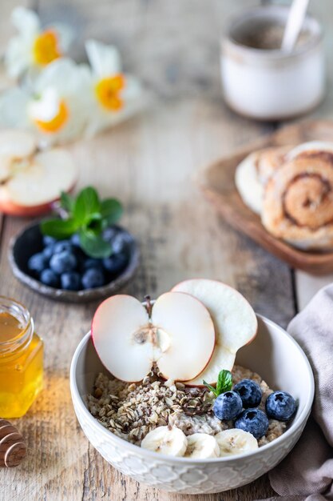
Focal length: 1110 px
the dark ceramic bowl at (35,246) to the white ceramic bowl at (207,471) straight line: 0.285 meters
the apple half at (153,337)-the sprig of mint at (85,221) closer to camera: The apple half
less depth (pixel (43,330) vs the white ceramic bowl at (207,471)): The white ceramic bowl at (207,471)
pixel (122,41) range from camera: 1.138 meters
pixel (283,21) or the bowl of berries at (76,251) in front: The bowl of berries at (76,251)
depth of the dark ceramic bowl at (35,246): 0.861 meters
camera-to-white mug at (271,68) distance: 0.968 meters
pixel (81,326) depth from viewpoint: 0.812 meters
